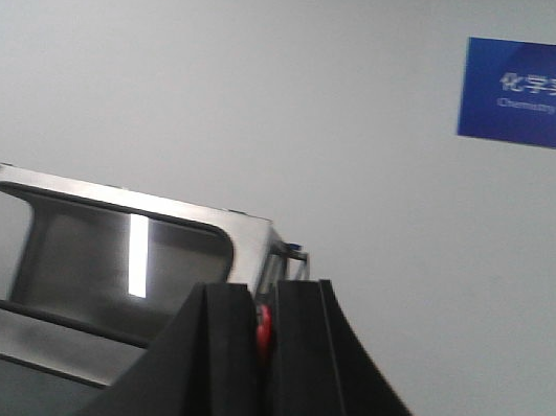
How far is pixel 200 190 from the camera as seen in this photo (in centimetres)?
151.8

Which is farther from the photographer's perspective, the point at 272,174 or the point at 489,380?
the point at 272,174

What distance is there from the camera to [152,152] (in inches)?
61.72

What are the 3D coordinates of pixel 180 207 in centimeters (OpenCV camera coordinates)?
(-18.2, -0.1, 96.1)

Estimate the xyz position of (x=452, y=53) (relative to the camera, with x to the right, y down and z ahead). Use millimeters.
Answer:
(495, -438, 1472)

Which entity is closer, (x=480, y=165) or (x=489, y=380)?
(x=489, y=380)

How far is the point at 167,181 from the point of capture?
1.543 meters

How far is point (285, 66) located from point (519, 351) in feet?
3.246

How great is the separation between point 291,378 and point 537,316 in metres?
1.404

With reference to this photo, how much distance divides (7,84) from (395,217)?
4.332ft

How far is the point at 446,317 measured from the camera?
53.09 inches

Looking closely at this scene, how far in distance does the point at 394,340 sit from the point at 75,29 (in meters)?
1.376

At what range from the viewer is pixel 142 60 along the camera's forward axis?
5.321 feet

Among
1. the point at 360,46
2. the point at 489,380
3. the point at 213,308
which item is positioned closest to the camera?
the point at 213,308

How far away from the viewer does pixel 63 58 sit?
5.493 feet

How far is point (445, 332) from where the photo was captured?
1342 millimetres

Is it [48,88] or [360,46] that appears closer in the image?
[360,46]

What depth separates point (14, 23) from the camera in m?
1.710

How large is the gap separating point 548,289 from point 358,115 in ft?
2.157

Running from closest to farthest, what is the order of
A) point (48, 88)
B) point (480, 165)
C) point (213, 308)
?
1. point (213, 308)
2. point (480, 165)
3. point (48, 88)

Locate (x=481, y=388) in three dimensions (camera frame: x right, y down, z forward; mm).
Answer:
(492, 438, 1305)

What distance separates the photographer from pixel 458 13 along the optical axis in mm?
1465

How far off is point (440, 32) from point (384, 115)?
0.950 feet
